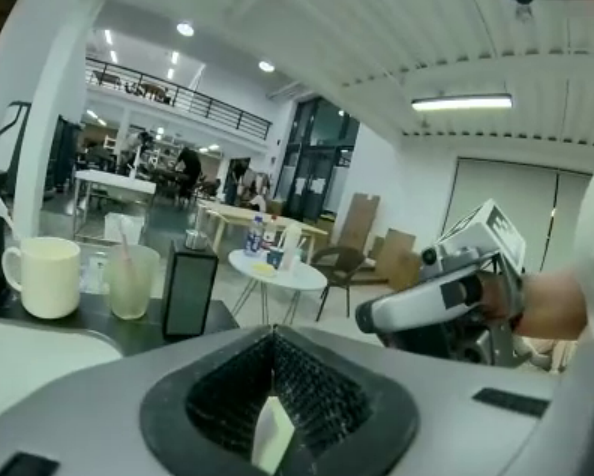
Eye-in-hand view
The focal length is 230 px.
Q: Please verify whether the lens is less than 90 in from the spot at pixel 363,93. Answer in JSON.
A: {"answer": false}
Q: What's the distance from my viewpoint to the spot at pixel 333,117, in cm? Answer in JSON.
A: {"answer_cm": 553.4}
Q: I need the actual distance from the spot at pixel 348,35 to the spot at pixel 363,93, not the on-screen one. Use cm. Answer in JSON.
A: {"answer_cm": 118.4}
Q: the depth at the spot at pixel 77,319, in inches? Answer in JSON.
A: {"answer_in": 9.1}
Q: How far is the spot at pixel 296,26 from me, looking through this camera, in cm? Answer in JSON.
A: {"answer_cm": 188.3}
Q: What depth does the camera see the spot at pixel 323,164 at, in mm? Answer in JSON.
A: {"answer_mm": 5660}
